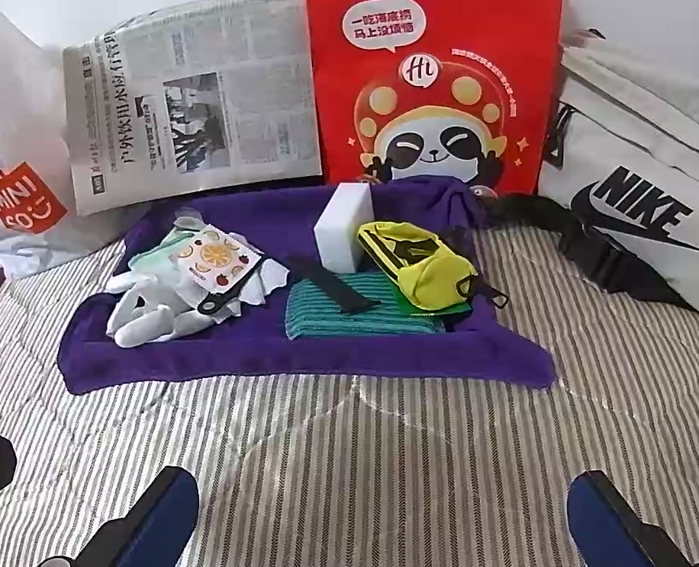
- the surface at (x=92, y=57) z distance from camera: 15.9 inches
- the surface at (x=409, y=88) depth estimate: 16.4 inches
- measured depth of the surface at (x=23, y=91): 13.7 inches
- proximity winner the surface at (x=130, y=499) vs the surface at (x=50, y=148): the surface at (x=130, y=499)
- camera depth of the surface at (x=446, y=53): 15.4 inches
- camera-to-surface at (x=296, y=68) distance: 16.4 inches
- Distance (the surface at (x=50, y=148), the surface at (x=130, y=499)): 13.7 inches
